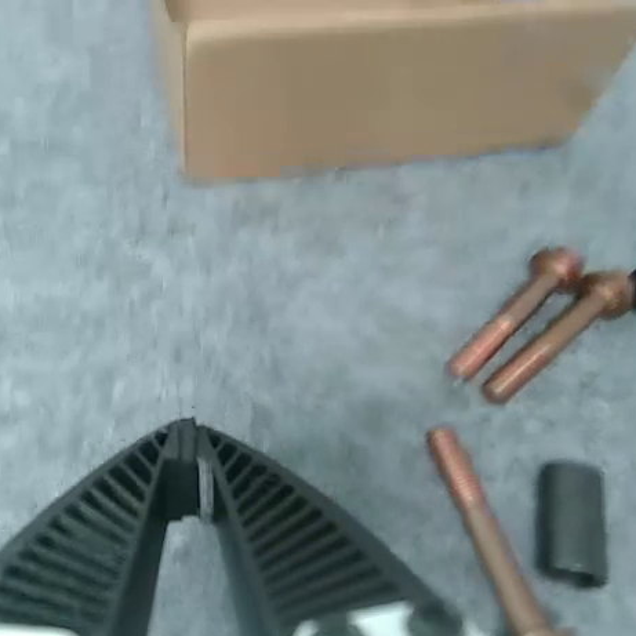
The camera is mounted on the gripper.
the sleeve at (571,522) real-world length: 3.7cm
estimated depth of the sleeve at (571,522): 18.7cm
